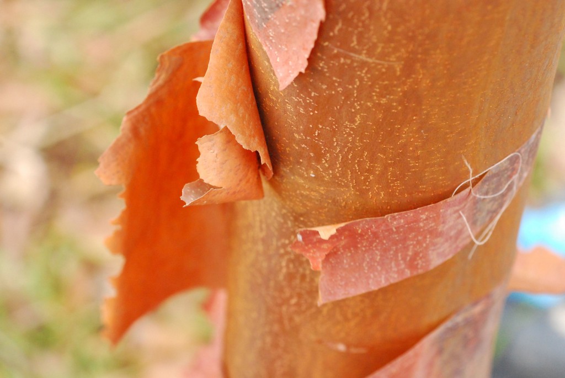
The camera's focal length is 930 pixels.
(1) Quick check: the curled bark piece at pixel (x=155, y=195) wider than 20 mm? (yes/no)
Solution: yes
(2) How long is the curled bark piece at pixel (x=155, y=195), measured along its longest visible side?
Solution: 85 mm
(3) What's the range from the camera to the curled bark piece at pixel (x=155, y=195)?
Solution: 266 mm
